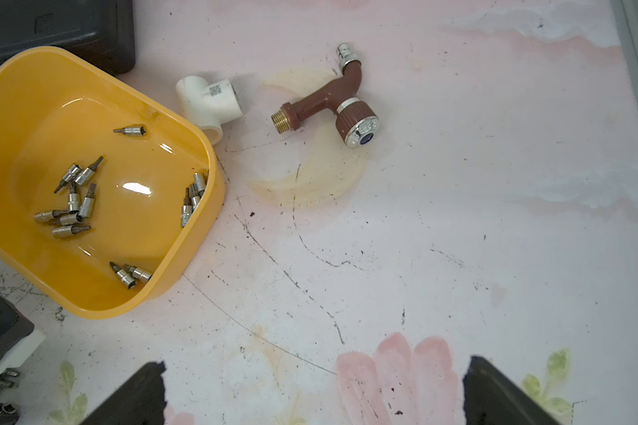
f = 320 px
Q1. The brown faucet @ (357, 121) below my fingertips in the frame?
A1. no

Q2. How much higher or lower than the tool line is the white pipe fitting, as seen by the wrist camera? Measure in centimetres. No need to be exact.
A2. up: 2 centimetres

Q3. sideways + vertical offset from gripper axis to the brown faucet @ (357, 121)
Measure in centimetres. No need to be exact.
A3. right: 4 centimetres, up: 1 centimetre

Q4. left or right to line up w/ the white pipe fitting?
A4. left

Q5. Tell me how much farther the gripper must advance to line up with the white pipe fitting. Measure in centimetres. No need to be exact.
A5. 25 centimetres

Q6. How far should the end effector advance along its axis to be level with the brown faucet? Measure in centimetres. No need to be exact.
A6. 23 centimetres

